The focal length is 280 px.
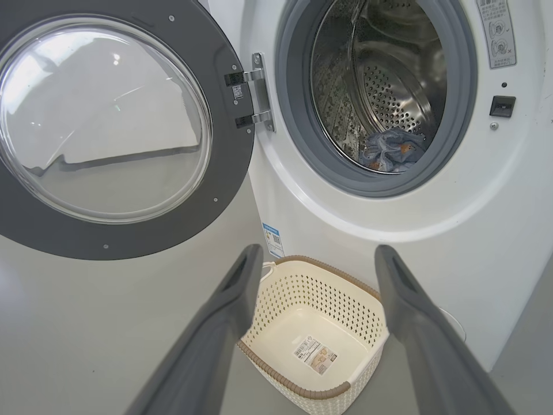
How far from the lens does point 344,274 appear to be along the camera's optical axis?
20.96 inches

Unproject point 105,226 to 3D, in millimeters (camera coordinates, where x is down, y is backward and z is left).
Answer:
(29, -476, 267)

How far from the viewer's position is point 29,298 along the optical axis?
0.888 m

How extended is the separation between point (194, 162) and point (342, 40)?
42.2 cm

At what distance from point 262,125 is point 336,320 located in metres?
0.426

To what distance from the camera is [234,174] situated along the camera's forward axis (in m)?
0.546

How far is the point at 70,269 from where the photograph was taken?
38.34 inches

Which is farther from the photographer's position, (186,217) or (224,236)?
(224,236)

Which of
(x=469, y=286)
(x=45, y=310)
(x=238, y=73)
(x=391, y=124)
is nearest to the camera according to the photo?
(x=469, y=286)

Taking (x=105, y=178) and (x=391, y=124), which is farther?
(x=391, y=124)

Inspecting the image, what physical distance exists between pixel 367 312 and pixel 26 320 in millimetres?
892

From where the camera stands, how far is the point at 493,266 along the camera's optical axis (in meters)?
0.335

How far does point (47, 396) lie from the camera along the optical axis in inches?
23.78

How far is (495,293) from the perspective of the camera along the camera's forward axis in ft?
1.152

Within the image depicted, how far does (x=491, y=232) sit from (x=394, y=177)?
14.5 centimetres

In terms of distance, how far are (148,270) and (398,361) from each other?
724mm

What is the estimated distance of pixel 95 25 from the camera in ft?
1.184

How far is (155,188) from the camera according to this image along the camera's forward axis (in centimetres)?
42.2

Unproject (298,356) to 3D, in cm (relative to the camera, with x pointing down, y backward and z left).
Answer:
(28.9, -55.2, -4.3)

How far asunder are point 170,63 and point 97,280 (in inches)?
29.75

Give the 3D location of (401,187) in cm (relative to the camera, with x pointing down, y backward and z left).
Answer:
(-3.1, -40.4, -18.5)

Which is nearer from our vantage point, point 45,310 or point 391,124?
point 391,124

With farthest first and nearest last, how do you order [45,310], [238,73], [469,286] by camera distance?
[45,310], [238,73], [469,286]
